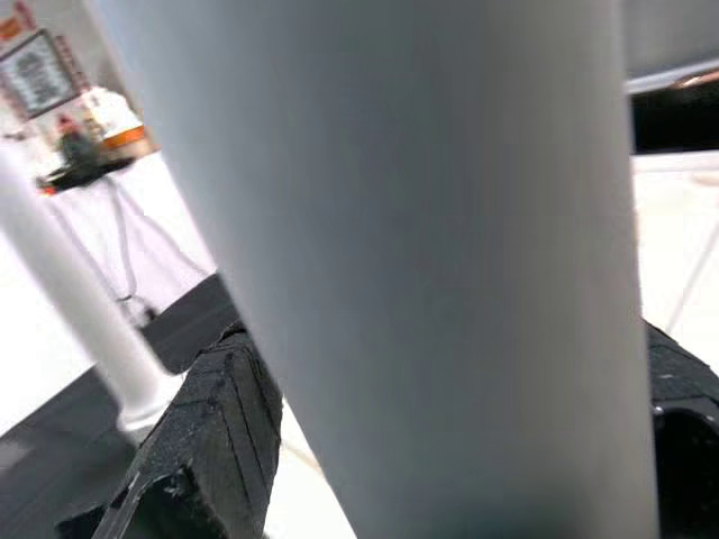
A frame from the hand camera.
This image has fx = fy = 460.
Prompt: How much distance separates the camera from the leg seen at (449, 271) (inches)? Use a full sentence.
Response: The leg seen at (449, 271) is at a depth of 2.0 in.

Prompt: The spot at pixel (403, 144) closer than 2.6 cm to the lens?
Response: No

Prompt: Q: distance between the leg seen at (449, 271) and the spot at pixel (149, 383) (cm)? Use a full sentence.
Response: Between the leg seen at (449, 271) and the spot at pixel (149, 383), the distance is 36.0 cm.

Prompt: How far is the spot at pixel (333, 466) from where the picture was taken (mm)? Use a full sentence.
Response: The spot at pixel (333, 466) lies at roughly 61 mm from the camera.

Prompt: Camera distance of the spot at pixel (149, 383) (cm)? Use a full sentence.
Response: Relative to the camera, the spot at pixel (149, 383) sits at a depth of 35.3 cm.

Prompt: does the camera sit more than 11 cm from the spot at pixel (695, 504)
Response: No

